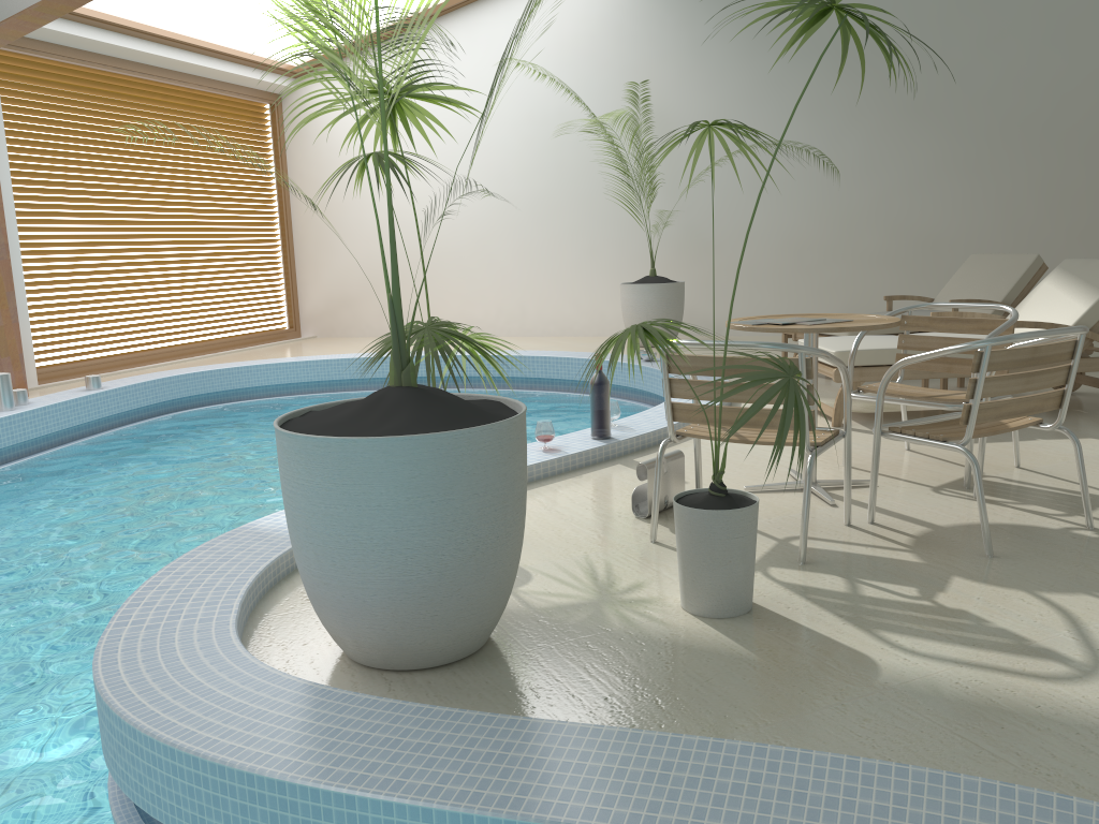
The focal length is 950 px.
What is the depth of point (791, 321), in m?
3.89
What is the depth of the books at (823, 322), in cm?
385.5
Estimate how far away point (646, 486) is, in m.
3.78
